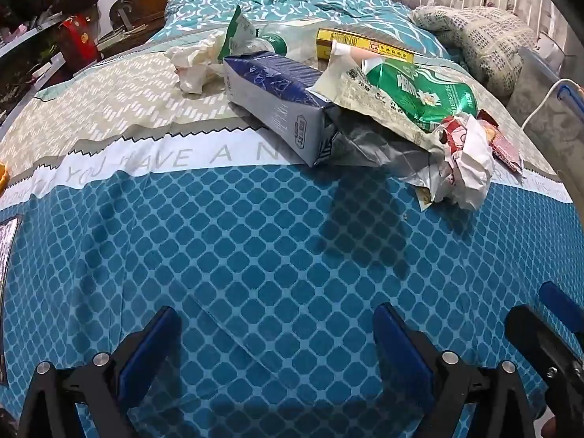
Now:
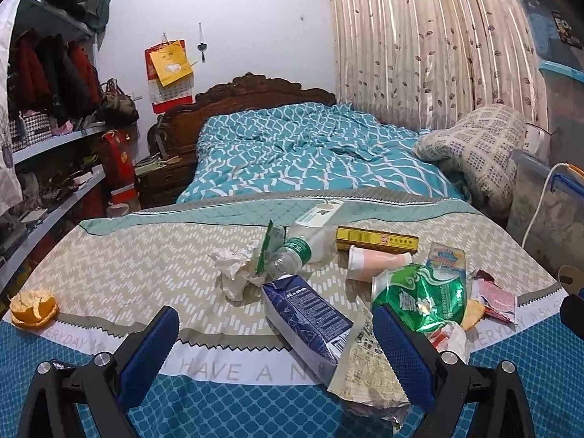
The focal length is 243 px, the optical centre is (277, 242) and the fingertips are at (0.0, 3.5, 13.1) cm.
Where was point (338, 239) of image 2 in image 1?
[319, 39]
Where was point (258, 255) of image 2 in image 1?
[222, 42]
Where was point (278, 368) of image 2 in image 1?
[240, 147]
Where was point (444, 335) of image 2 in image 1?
[458, 123]
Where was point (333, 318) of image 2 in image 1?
[314, 73]
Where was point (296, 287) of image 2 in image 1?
[266, 55]
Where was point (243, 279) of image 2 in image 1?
[203, 66]
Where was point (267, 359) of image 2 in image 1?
[226, 140]
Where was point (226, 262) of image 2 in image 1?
[184, 53]
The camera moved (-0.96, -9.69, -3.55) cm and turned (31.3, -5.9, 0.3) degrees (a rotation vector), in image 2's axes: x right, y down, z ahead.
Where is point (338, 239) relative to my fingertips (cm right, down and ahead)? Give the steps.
Match in image 1: (319, 39)
Lens distortion: too large to triangulate
Depth ~ 34.0 cm
Right of the camera ~ 8.7 cm
Down from the camera ~ -0.5 cm
From the fingertips = (right, down, depth) - fingertips = (8.7, -0.5, 34.0) - (0.0, 3.5, 13.1) = (8.7, -4.0, 20.9) cm
Between the fingers? no
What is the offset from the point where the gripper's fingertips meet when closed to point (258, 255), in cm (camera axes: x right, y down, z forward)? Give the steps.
Match in image 1: (222, 42)
Lens distortion: too large to triangulate
Depth ~ 30.2 cm
Right of the camera = (x - centre x) * depth / focal length = (258 - 277) * 30.2 / 243 = -2.4 cm
Down from the camera = (y - centre y) * depth / focal length = (255 - 242) * 30.2 / 243 = 1.6 cm
From the fingertips = (right, down, depth) - fingertips = (-2.4, 1.6, 30.2) - (0.0, 3.5, 13.1) = (-2.4, -1.9, 17.1) cm
Between the fingers? no
